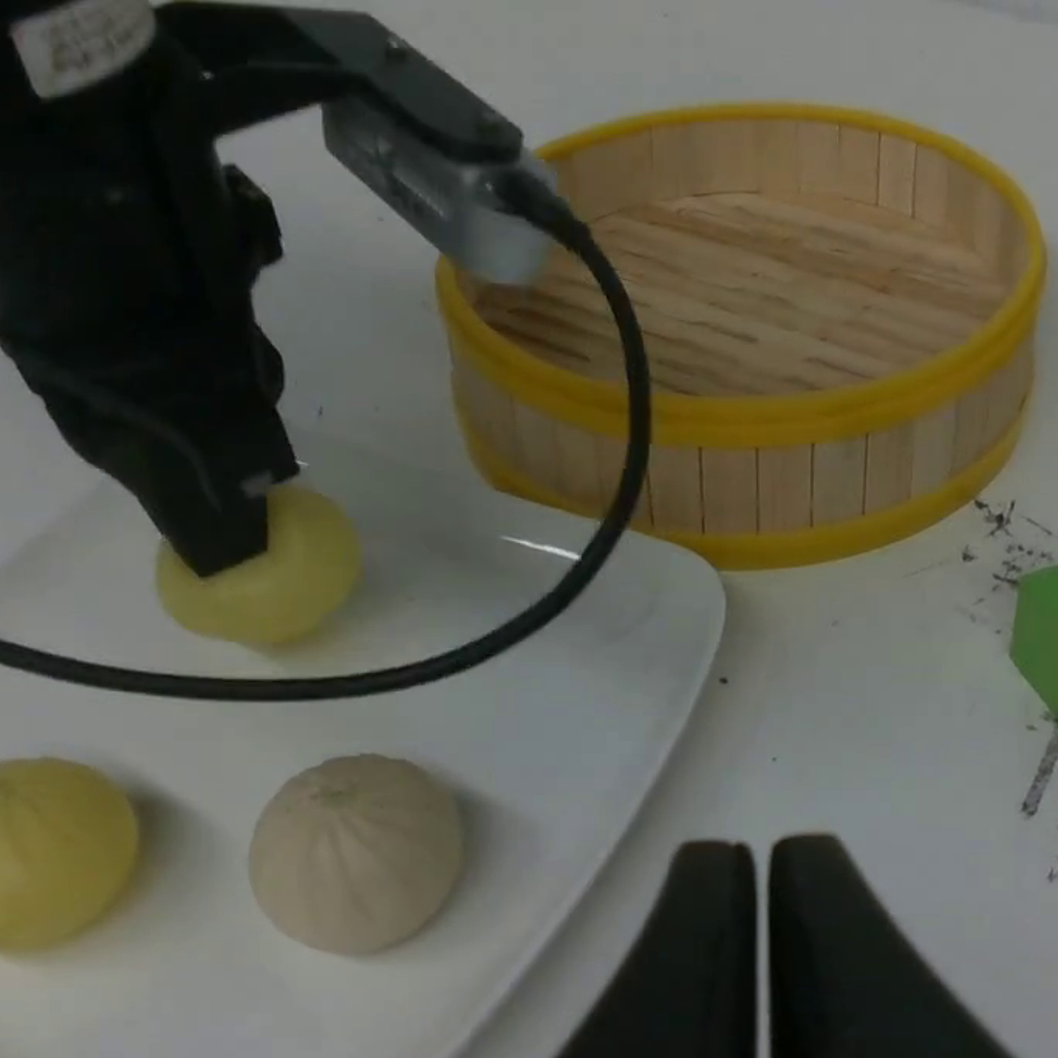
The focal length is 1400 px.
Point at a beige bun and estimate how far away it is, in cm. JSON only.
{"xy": [356, 853], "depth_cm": 34.9}
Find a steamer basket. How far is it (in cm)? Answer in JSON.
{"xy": [761, 308], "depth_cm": 55.0}
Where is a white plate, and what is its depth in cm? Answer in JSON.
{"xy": [546, 681], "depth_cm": 43.6}
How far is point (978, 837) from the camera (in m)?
0.39
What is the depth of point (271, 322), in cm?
62.3
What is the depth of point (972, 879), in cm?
37.9
